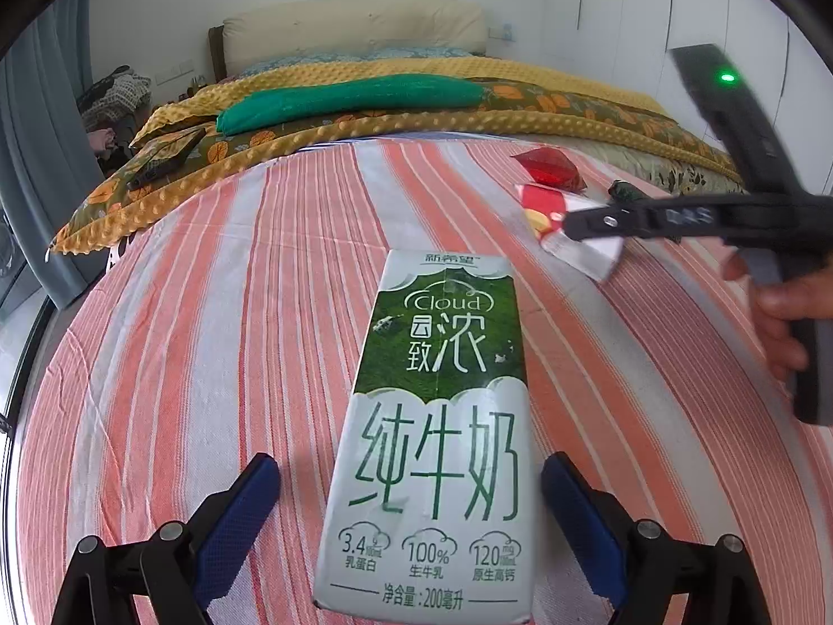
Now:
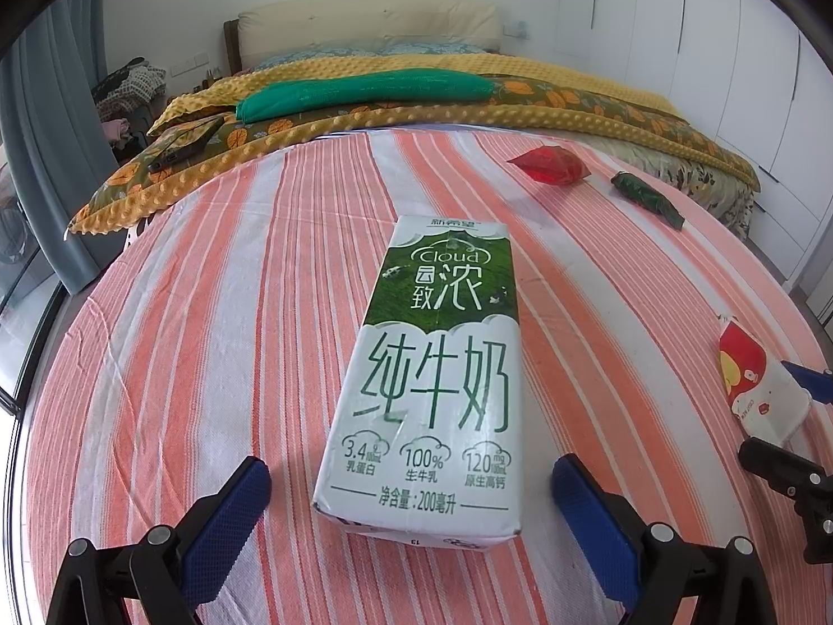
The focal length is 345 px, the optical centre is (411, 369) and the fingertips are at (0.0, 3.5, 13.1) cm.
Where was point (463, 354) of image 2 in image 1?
[468, 429]
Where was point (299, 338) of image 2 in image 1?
[285, 387]
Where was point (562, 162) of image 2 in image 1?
[558, 174]
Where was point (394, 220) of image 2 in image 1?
[383, 245]
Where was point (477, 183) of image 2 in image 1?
[470, 199]
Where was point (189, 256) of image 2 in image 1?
[167, 287]
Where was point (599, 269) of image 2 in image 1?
[603, 294]
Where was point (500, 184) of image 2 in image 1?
[494, 200]
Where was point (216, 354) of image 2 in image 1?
[198, 403]
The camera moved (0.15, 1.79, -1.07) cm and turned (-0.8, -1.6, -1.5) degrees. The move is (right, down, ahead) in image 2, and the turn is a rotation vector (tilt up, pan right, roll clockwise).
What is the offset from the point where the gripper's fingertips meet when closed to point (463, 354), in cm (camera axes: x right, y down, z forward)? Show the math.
Match in image 1: (468, 429)
Lens distortion: small
With the camera's turn undone = (468, 429) rotated by (0.8, 1.6, 1.5) degrees = (476, 426)
Parallax in y = 426 - 354 = 72 px
Pixels from centre = 426 - 369 = 57 px
Depth = (focal length × move down - pixels from centre × move ahead) / parallax = (345 × 1.79 - 57 × (-1.07)) / 72 = (617.55 - (-60.99)) / 72 = 678.54 / 72 = 9.4 cm
Right of the camera = (x - centre x) × depth / focal length = (463 - 411) × 9.4 / 345 = 1.4 cm
Down from the camera = (y - centre y) × depth / focal length = (354 - 369) × 9.4 / 345 = -0.4 cm
From the fingertips = (right, down, depth) - fingertips = (1.4, -0.4, 9.4) - (0.0, 3.5, 13.1) = (1.4, -3.9, -3.7) cm
Between the fingers? no
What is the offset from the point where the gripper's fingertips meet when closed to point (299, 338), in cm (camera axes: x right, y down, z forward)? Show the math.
Match in image 1: (285, 387)
Lens distortion: small
With the camera's turn undone = (285, 387) rotated by (0.8, 1.6, 1.5) degrees = (296, 379)
Parallax in y = 379 - 338 = 41 px
Pixels from centre = 379 - 369 = 10 px
Depth = (focal length × move down - pixels from centre × move ahead) / parallax = (345 × 1.79 - 10 × (-1.07)) / 41 = (617.55 - (-10.7)) / 41 = 628.25 / 41 = 15.3 cm
Right of the camera ≈ -5.2 cm
Down from the camera ≈ -1.4 cm
From the fingertips = (right, down, depth) - fingertips = (-5.2, -1.4, 15.3) - (0.0, 3.5, 13.1) = (-5.2, -4.9, 2.2) cm
Between the fingers? no
